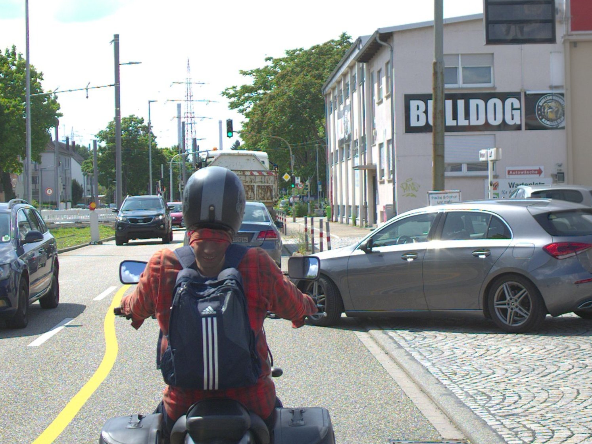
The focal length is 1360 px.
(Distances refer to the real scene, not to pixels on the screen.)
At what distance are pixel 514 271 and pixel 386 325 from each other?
232 cm

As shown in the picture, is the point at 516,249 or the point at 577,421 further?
the point at 516,249

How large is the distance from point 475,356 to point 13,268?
18.9 feet

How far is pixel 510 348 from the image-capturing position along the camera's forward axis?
13.4 metres

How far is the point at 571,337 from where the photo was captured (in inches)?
553

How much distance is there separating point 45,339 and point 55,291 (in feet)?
9.24

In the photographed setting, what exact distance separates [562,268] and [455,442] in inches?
218

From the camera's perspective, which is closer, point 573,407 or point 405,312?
point 573,407

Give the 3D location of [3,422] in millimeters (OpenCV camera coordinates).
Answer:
(-2029, 1384, 9394)

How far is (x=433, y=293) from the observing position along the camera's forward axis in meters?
15.1

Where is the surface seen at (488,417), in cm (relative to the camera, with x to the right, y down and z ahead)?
(135, 136, 954)

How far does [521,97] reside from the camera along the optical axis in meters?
49.7

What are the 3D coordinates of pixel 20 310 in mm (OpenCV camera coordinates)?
(-3231, 1025, 15843)

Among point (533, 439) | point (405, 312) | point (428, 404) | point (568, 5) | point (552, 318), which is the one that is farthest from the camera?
point (568, 5)

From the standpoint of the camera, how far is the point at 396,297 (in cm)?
1544

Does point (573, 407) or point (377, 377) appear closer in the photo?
point (573, 407)

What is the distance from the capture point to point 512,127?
163 ft

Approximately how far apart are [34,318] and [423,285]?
15.3 ft

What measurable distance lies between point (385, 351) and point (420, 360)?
107cm

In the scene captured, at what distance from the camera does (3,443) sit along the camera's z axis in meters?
8.66

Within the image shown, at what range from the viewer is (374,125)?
63.8 m

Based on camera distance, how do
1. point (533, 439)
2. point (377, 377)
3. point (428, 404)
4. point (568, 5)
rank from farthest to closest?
1. point (568, 5)
2. point (377, 377)
3. point (428, 404)
4. point (533, 439)

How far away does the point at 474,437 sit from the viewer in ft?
29.2
